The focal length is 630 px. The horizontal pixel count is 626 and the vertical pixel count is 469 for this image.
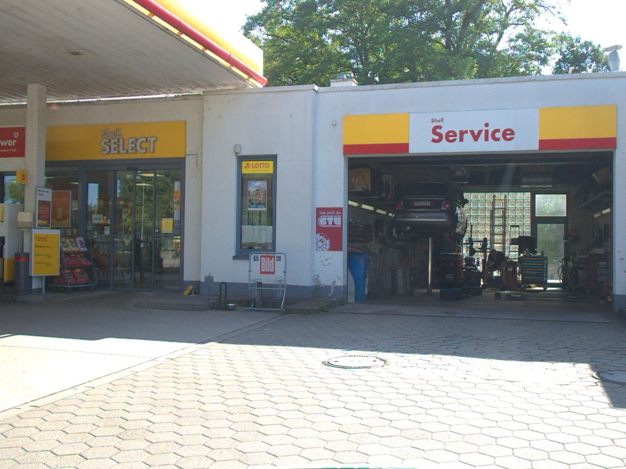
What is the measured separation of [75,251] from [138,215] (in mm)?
8802

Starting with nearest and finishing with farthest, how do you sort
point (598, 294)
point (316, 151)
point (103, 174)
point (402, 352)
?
point (402, 352) → point (316, 151) → point (598, 294) → point (103, 174)

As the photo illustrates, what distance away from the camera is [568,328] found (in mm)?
10029

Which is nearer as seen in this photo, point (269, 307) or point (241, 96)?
point (269, 307)

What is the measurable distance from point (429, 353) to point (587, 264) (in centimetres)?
1229

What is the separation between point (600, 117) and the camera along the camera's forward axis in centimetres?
1208

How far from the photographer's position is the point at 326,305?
40.5 ft

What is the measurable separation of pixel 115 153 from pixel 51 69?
2.54 metres

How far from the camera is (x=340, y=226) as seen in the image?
13687mm

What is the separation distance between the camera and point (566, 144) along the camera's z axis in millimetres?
12280

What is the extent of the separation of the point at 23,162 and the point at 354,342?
964 cm

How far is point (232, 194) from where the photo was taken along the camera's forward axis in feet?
46.2

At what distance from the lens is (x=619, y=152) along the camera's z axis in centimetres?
1202

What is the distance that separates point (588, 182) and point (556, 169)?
9.34ft

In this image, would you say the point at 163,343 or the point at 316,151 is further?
the point at 316,151

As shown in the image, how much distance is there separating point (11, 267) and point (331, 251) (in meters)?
7.27

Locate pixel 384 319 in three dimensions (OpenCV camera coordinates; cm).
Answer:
(126, 143, 1111)

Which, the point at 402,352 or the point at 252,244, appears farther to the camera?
the point at 252,244

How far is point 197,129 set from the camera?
48.3 feet

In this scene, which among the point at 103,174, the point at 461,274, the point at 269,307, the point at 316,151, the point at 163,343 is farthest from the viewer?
the point at 461,274

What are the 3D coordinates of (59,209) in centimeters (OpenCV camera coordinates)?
(-627, -58, 1587)

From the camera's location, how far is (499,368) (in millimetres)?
7089

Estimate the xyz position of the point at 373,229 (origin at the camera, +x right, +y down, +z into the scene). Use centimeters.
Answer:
(177, -13, 1834)
